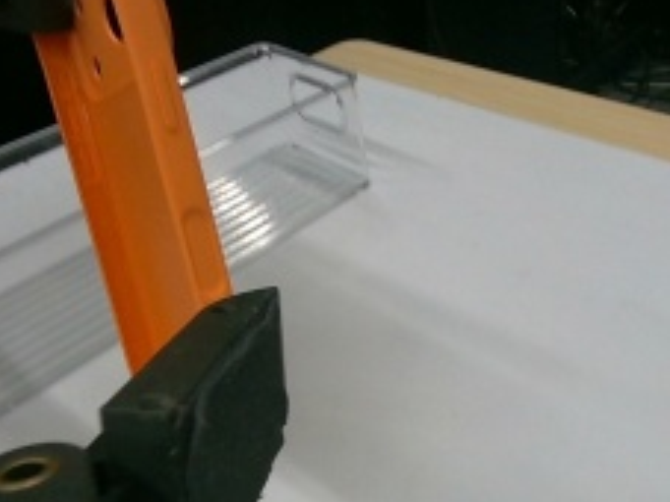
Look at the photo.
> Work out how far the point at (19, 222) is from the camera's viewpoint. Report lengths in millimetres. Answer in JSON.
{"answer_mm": 455}
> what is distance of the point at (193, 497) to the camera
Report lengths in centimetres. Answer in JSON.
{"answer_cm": 6.9}
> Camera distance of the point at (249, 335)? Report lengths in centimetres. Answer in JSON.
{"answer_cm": 8.7}
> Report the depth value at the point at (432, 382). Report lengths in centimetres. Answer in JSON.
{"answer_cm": 28.6}
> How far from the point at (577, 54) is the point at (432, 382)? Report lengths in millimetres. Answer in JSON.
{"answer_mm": 1711}
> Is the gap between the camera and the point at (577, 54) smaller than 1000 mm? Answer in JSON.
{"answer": false}
